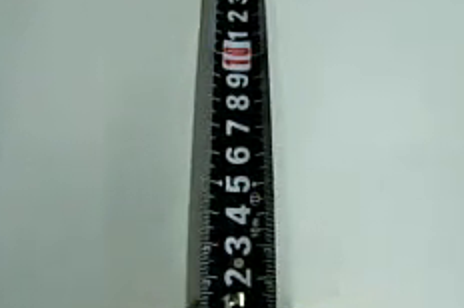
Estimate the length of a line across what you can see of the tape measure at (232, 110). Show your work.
Physical size ≈ 2.2 cm
Edges: (201, 111), (269, 110)
Size in the image = √((269 - 201)² + (111 - 110)²) = 68 px
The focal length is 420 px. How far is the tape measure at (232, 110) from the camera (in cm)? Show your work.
Depth = focal length × physical size / size in the image = 420 × 2.2 / 68 = 13.6 cm
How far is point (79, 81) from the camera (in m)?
0.166
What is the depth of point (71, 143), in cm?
15.3
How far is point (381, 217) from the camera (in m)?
0.141
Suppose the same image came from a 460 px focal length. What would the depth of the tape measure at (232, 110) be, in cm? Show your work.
Depth = focal length × physical size / size in the image = 460 × 2.2 / 68 = 14.9 cm
